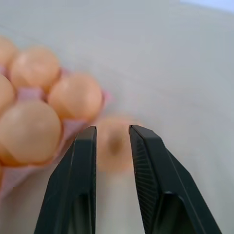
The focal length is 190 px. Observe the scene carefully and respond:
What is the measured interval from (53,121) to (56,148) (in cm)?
1.7

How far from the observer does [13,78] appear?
0.137 m

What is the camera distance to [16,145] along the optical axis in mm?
98

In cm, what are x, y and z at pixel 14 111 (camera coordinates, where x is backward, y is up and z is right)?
(-10.5, 0.3, -5.8)

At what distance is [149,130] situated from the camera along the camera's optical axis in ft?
0.288

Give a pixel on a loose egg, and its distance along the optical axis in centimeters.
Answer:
(114,140), 12.4 centimeters

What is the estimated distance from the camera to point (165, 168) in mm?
65

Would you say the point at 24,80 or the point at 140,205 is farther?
the point at 24,80

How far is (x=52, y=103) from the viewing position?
13.0cm

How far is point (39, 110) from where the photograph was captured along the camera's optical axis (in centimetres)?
10.9

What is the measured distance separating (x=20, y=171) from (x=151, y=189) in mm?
75

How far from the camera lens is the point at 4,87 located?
12.3cm

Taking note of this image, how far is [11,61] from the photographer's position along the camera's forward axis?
0.149 meters

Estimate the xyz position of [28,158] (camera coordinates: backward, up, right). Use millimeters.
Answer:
(-103, -23, -49)

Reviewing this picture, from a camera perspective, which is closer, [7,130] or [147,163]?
[147,163]

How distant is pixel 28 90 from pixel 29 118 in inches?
1.65

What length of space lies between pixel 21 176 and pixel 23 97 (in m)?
0.057

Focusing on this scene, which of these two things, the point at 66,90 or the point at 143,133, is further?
the point at 66,90
